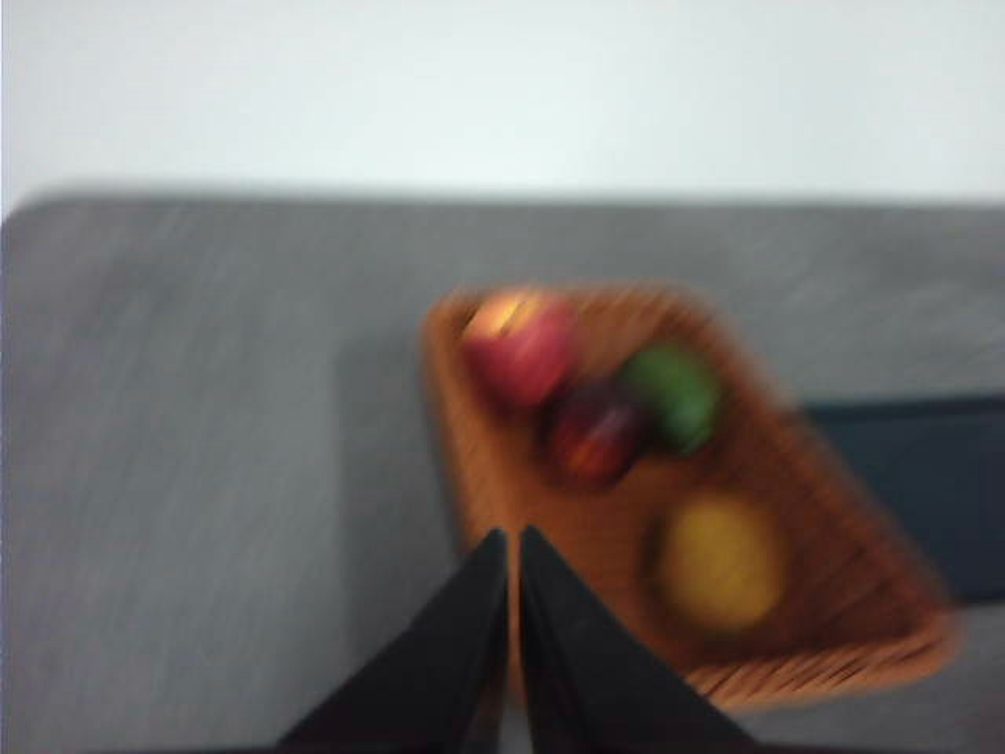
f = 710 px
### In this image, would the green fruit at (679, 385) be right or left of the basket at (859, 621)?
Left.

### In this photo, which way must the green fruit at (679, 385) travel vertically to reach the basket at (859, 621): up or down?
Down.

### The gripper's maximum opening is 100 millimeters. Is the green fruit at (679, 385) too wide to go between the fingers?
No.

